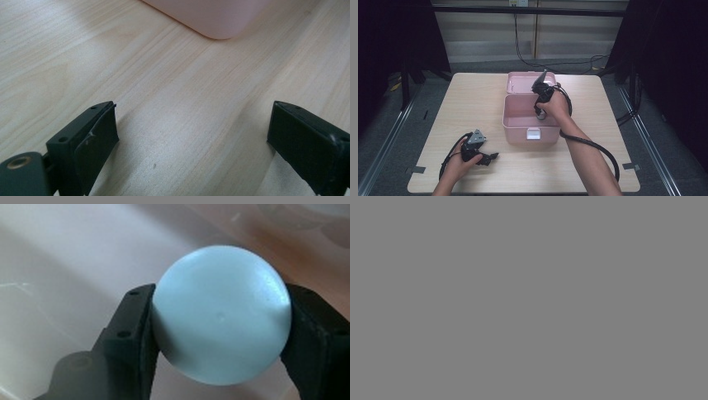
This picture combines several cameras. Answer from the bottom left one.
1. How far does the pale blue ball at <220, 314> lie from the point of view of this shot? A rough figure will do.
About 0.08 metres.
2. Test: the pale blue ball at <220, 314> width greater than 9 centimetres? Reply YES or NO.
NO.
